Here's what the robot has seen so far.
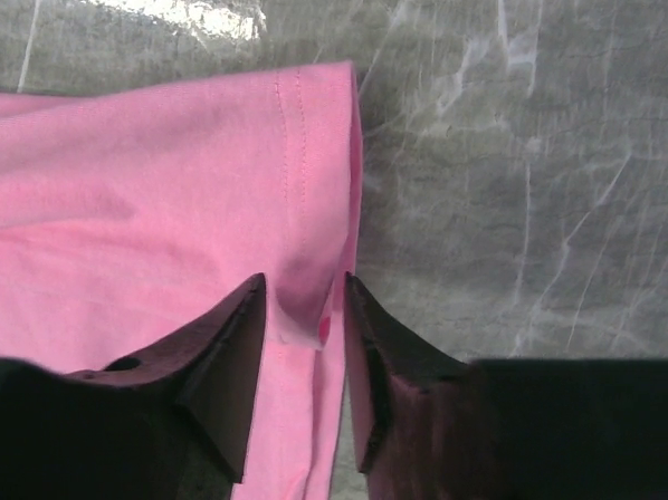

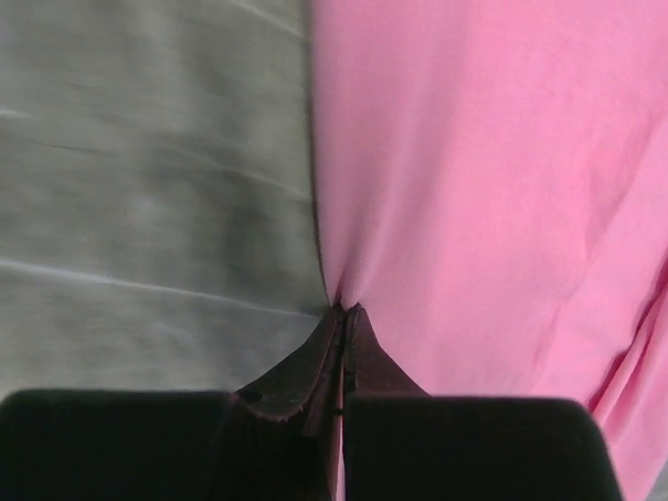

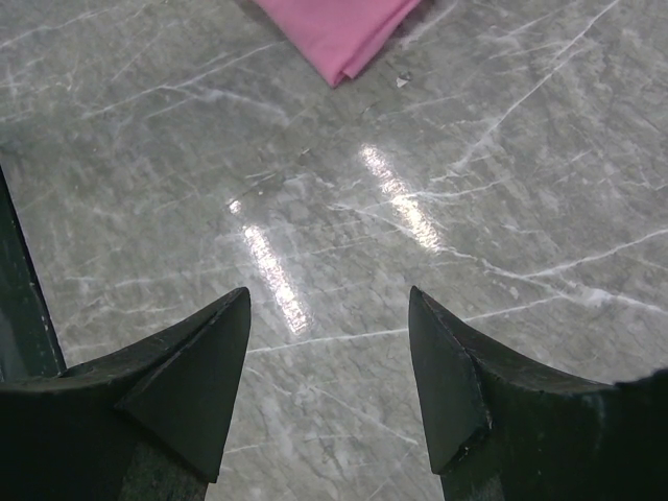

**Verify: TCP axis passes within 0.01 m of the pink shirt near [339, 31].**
no

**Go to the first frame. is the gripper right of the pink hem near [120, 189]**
yes

